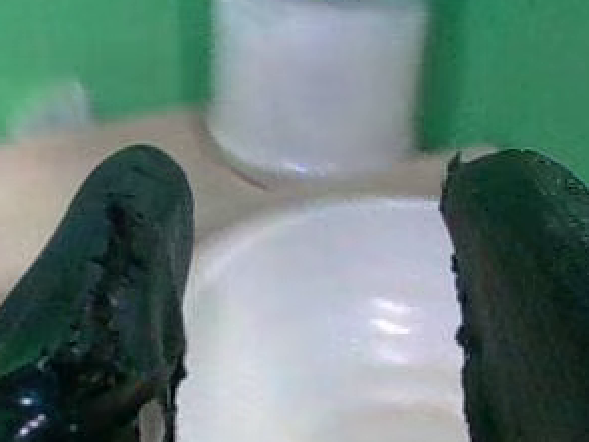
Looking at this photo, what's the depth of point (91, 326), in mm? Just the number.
66
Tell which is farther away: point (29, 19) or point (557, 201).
point (29, 19)
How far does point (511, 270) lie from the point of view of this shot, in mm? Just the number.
78
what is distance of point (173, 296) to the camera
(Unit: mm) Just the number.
83
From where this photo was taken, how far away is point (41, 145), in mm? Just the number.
417
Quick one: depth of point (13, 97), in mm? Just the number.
412
